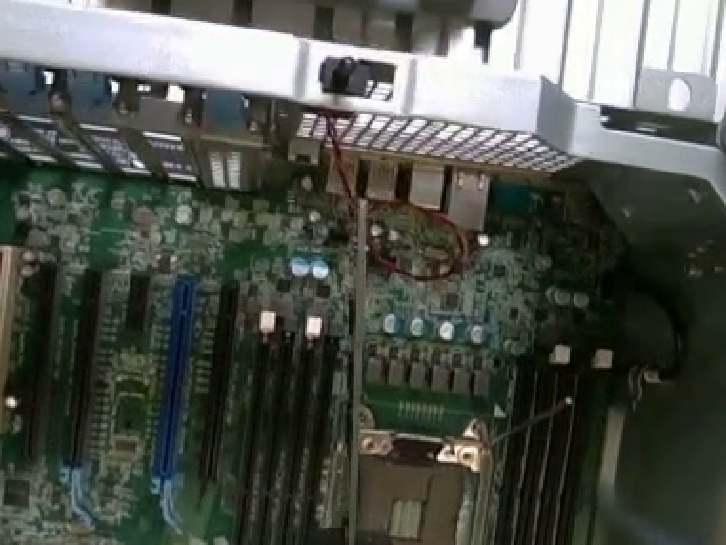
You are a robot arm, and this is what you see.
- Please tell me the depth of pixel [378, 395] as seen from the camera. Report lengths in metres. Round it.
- approximately 0.36 m
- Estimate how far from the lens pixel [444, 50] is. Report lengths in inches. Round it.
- approximately 15 in
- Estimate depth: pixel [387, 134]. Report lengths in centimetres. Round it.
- approximately 27 cm
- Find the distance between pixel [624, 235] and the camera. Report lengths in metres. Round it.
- approximately 0.37 m
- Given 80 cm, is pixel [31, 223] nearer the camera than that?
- yes
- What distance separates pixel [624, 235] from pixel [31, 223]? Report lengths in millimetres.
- approximately 279 mm
